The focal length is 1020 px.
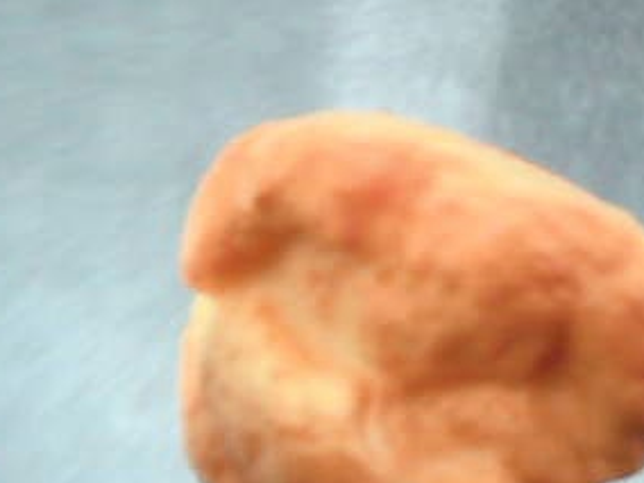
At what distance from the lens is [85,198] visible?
0.226 metres

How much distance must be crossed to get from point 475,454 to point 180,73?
0.481 ft

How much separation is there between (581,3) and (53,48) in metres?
0.110

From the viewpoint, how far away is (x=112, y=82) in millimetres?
219

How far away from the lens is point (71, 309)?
23.2cm

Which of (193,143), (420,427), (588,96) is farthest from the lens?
(193,143)

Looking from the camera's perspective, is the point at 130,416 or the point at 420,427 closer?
the point at 420,427

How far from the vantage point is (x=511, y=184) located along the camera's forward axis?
9.0 centimetres

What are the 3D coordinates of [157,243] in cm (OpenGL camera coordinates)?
(-3.5, 0.0, -22.4)

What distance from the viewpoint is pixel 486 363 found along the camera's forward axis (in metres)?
0.086

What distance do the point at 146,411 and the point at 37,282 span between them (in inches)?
1.48

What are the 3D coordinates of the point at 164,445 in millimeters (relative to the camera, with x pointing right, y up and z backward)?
(-35, -46, -233)

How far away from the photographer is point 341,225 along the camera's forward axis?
88 millimetres

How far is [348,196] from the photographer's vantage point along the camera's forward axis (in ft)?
0.288

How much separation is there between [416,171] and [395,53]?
11.8 cm

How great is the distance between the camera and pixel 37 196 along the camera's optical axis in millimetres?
229

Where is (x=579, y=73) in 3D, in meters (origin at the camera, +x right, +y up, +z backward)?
(0.050, 0.033, -0.195)

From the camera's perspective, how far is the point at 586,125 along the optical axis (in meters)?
0.197

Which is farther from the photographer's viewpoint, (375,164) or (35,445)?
(35,445)

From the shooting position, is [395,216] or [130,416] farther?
[130,416]

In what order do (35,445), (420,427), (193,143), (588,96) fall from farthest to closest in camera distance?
(35,445), (193,143), (588,96), (420,427)
